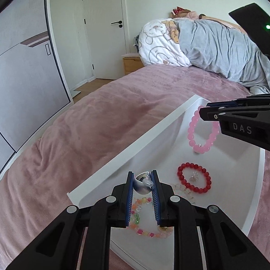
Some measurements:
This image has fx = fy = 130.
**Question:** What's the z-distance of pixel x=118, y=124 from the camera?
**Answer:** 30.9 centimetres

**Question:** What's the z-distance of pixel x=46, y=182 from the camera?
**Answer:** 20.9 centimetres

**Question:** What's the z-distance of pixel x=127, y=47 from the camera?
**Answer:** 149.8 centimetres

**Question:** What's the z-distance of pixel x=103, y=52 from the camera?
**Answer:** 172.7 centimetres

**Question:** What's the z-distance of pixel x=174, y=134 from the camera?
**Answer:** 22.1 centimetres

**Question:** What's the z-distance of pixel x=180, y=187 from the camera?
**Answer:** 20.7 centimetres

